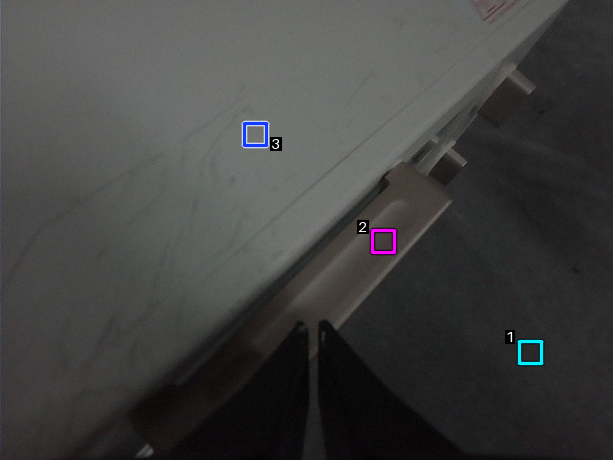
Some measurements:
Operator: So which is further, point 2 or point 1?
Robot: point 1
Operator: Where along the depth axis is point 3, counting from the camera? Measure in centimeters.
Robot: around 15.9 cm
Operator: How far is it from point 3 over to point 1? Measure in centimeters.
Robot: around 32.0 cm
